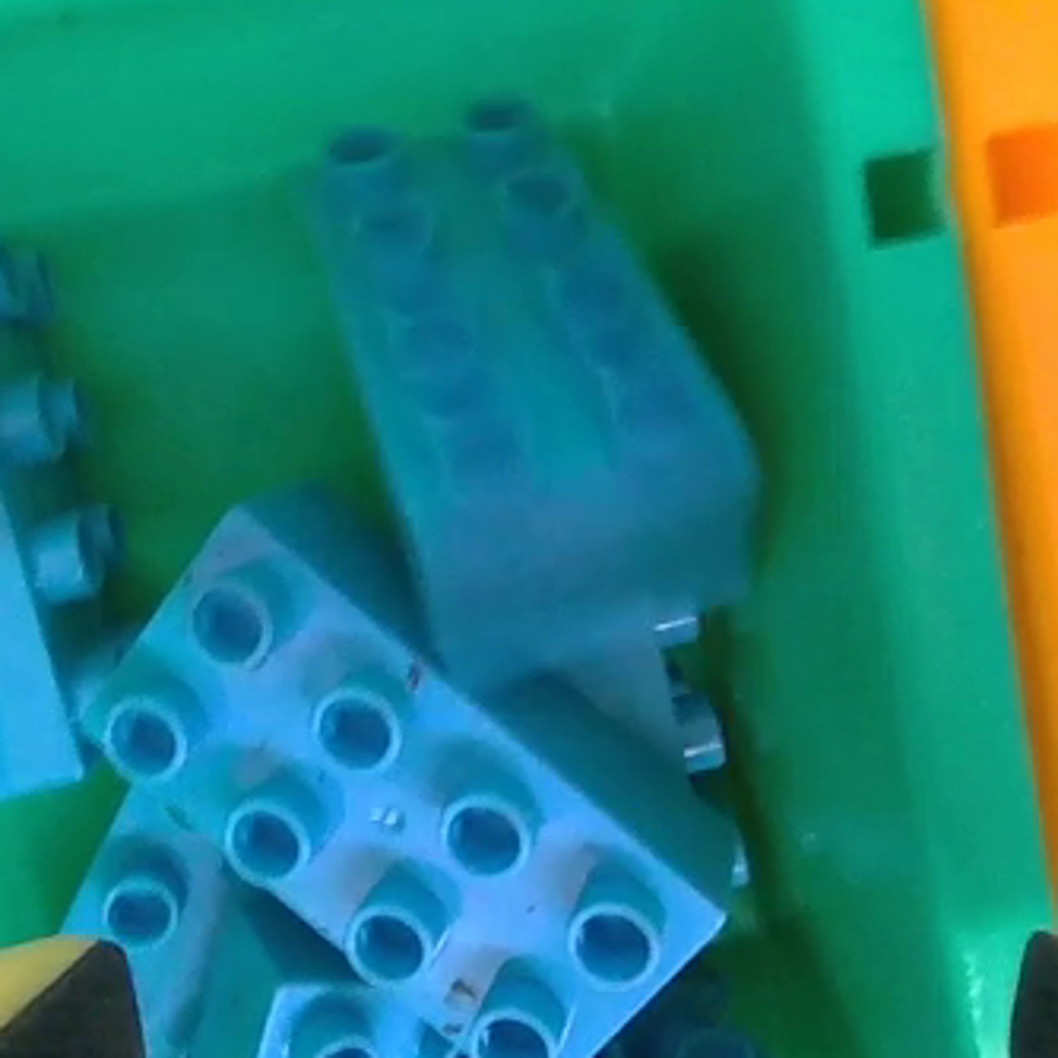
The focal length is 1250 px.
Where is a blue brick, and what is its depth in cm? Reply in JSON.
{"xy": [571, 467], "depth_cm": 11.8}
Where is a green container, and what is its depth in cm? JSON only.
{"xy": [80, 55], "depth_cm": 10.1}
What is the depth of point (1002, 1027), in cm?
10.4
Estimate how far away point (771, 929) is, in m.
0.16
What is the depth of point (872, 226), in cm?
9.9
